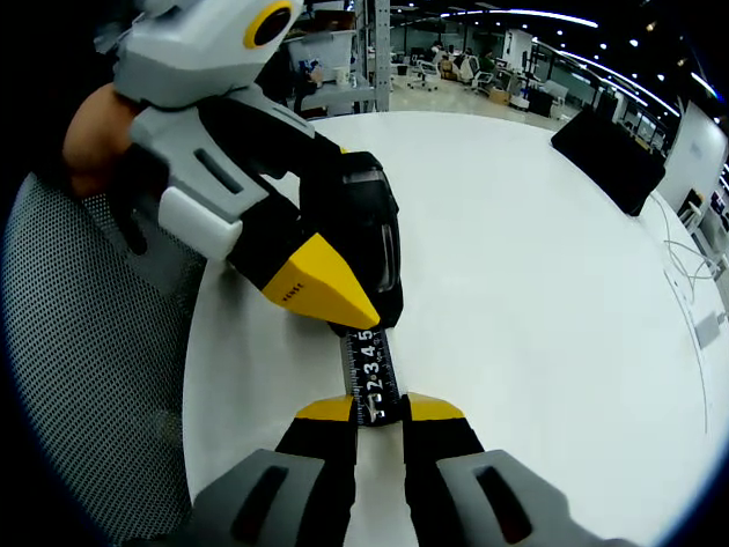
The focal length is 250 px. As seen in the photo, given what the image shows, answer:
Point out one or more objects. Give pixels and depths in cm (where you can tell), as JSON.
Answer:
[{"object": "case", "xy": [363, 244], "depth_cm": 10.2}, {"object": "grey mesh seat", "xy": [87, 379]}]

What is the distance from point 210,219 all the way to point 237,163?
29 millimetres

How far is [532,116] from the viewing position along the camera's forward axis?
2.765m

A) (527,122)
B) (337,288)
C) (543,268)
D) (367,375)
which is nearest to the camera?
(337,288)

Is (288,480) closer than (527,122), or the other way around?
(288,480)

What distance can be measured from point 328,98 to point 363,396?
0.954 meters

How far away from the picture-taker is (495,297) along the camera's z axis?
0.503ft

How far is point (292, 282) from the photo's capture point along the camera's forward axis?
9.0 centimetres

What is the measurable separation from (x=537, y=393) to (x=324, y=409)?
0.415 ft

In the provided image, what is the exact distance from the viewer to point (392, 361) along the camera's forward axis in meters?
0.134

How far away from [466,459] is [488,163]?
0.319 meters

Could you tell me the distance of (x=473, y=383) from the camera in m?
0.121

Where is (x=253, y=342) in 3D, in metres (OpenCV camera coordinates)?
(-0.072, 0.045, 0.145)

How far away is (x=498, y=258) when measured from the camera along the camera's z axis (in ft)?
0.569

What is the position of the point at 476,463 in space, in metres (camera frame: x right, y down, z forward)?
(0.030, 0.052, 0.047)

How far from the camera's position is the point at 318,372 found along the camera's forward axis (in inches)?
5.19

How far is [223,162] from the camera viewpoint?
7.8 cm
